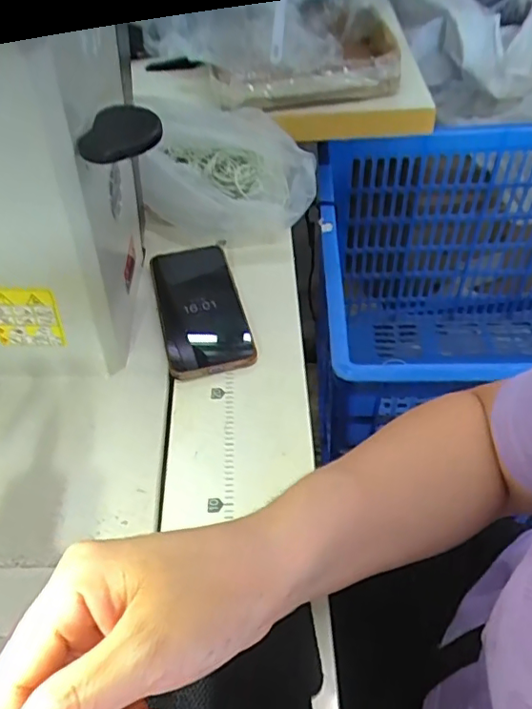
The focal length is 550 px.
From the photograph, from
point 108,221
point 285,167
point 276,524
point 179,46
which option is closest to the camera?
point 276,524

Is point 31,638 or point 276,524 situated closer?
point 31,638

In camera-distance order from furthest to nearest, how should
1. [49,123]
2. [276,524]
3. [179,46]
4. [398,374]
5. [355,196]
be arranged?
[355,196]
[179,46]
[398,374]
[49,123]
[276,524]

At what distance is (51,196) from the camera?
32.7 cm

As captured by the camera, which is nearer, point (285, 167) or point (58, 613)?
point (58, 613)

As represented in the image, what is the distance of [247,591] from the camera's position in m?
0.201

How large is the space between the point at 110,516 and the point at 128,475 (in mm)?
34

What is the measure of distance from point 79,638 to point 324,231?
0.545 m

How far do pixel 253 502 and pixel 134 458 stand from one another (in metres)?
0.097

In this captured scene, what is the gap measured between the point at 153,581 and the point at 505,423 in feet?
0.718

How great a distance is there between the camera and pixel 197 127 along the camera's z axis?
579 millimetres

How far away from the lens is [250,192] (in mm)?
580

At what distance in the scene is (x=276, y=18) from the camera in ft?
2.070

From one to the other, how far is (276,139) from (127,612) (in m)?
0.509

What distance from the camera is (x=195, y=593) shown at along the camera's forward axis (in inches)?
7.55

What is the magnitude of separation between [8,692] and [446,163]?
3.173ft

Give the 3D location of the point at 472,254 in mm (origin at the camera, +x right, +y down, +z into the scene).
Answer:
(368, -178, 979)

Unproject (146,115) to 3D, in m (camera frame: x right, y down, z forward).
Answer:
(-0.074, -0.147, 0.338)

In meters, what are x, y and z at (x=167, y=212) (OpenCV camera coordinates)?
(-0.100, -0.144, 0.555)

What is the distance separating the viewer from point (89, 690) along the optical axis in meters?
0.173

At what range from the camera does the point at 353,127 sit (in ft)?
2.288

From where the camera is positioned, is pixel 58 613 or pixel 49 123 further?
pixel 49 123

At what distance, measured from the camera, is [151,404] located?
44.5 cm
